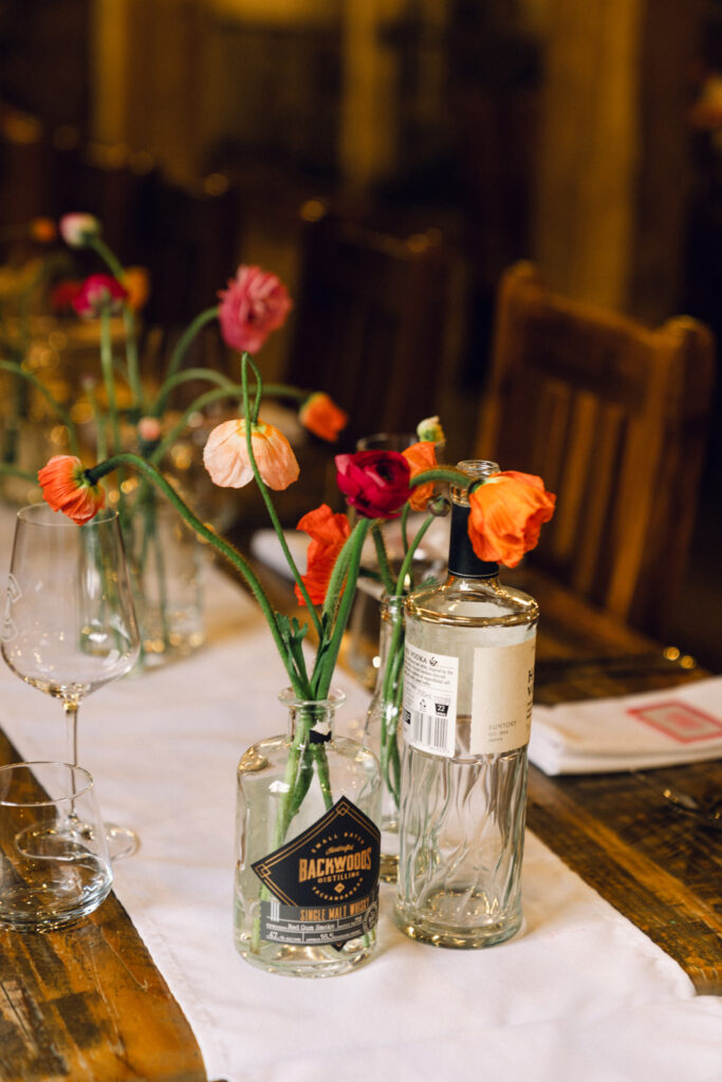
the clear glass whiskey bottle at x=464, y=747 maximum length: 28 cm.
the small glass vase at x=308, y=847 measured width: 8 cm.
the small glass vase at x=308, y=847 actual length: 16 cm.
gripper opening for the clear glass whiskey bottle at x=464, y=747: 7 cm.
